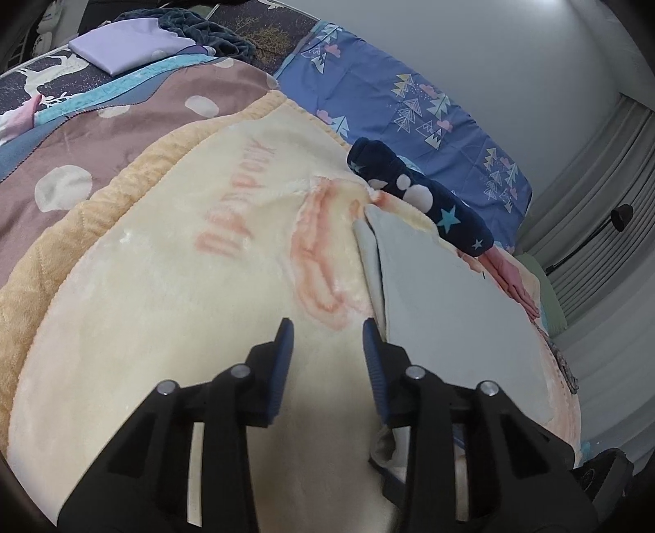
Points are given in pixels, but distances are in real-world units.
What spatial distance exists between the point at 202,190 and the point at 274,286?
12.2 cm

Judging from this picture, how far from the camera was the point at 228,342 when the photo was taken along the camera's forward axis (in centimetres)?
13.6

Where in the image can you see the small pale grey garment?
[455,312]

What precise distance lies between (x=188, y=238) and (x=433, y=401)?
0.611 feet

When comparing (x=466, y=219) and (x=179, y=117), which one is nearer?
(x=179, y=117)

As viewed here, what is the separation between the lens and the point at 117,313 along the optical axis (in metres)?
0.11

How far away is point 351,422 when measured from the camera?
13.6cm

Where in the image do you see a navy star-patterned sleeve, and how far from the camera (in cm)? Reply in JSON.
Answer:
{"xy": [426, 197], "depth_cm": 44.2}

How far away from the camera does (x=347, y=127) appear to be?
0.88 metres

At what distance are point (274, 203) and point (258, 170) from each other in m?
0.06

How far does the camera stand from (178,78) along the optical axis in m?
0.32

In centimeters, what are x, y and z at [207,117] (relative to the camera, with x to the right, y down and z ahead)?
(-21.1, -25.2, 35.5)

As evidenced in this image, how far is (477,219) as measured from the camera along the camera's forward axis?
1.532 feet

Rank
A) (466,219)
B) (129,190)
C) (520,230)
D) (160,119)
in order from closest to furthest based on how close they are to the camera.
(129,190) → (160,119) → (466,219) → (520,230)

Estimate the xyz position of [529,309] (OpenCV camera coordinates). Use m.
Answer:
(0.531, 0.126, 0.489)

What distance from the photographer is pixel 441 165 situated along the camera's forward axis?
1.00 meters

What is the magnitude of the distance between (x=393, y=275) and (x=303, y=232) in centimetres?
9.6

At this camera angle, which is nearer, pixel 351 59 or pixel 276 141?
pixel 276 141

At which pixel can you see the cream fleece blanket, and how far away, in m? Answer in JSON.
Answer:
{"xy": [172, 295], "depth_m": 0.136}

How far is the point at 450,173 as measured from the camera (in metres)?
1.02
